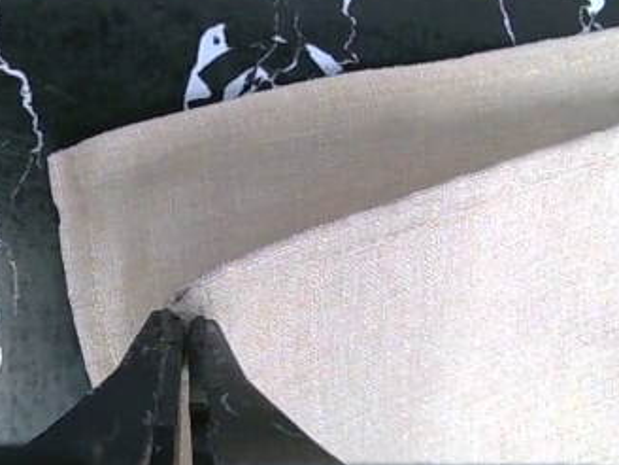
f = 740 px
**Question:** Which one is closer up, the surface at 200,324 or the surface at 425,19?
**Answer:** The surface at 200,324.

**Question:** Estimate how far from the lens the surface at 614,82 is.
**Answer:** 23.4 centimeters.

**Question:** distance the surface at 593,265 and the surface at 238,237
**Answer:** 10.7 centimeters.

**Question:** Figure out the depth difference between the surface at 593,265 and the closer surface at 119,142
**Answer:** 3.6 centimeters.

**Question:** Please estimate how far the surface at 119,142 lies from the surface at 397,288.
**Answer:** 8.6 centimeters.

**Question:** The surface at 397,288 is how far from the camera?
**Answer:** 20.8 centimeters.

